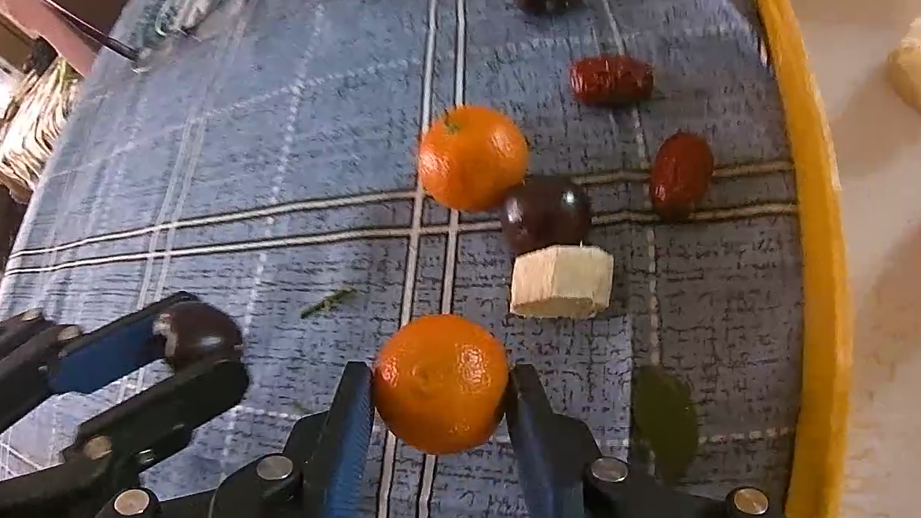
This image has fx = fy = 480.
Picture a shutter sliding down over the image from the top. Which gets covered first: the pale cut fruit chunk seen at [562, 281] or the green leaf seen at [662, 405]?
the pale cut fruit chunk
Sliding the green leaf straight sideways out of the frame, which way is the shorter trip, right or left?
right
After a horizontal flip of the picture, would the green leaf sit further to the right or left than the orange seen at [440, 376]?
left
